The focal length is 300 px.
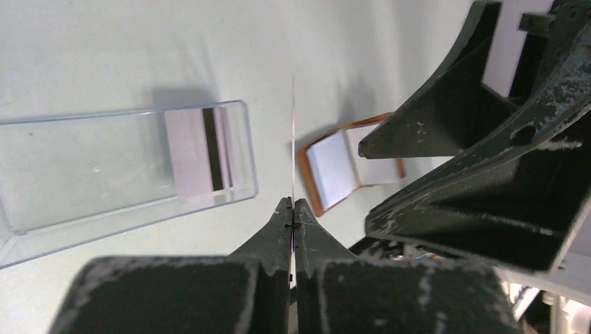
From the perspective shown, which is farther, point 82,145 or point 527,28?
point 82,145

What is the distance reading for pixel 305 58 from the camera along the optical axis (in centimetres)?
38.0

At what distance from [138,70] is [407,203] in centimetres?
26.8

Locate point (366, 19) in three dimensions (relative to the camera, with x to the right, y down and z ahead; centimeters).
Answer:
(9.8, -21.4, 42.9)

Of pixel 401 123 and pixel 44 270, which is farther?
pixel 44 270

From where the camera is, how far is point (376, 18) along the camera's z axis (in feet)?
1.445

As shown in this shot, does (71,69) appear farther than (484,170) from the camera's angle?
Yes

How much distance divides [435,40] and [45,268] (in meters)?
0.618

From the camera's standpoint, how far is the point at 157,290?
0.104 feet

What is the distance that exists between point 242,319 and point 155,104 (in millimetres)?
301

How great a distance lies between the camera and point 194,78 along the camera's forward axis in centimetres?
30.8

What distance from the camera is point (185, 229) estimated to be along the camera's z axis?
12.65 inches

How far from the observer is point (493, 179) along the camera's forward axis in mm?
126

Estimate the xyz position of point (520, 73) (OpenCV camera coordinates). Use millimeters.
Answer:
(128, -54, 170)

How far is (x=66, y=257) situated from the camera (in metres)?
0.265

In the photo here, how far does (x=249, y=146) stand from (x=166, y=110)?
9.7 cm

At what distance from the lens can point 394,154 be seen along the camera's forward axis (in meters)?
0.219

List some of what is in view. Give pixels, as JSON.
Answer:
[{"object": "credit card", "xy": [293, 139]}]
